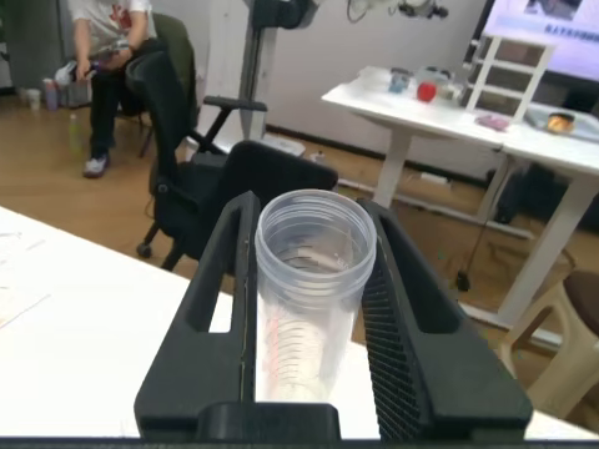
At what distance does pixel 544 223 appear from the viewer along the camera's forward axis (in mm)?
2633

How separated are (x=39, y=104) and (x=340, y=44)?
7.240 ft

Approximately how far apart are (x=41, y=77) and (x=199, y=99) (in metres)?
1.159

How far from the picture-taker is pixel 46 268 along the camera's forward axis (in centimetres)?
41.7

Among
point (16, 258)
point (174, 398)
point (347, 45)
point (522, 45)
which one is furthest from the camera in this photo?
point (347, 45)

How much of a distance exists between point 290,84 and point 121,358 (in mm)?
3009

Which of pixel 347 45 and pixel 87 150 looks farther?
pixel 347 45

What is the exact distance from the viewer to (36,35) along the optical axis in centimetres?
269.4

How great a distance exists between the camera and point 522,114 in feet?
5.223

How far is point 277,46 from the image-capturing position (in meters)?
2.999

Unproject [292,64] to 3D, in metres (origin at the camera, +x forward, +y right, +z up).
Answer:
(3.028, -0.054, 1.195)

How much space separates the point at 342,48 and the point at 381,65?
29.9 centimetres

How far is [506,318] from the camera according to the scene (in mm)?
1596

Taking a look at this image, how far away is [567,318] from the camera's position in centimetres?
106.7

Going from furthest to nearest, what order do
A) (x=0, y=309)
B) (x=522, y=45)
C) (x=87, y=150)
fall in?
(x=87, y=150), (x=522, y=45), (x=0, y=309)

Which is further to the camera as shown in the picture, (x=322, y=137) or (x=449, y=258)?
(x=322, y=137)

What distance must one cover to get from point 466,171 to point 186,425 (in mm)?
3229

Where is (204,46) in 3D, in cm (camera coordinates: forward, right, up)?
(309.1, -73.9, 137.3)

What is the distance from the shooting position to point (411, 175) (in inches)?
116.74

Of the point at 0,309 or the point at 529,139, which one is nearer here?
the point at 0,309

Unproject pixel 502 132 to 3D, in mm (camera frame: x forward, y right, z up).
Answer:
(1422, 690, 313)

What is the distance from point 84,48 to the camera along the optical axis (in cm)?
182.6

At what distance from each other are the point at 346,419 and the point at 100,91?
2.176m
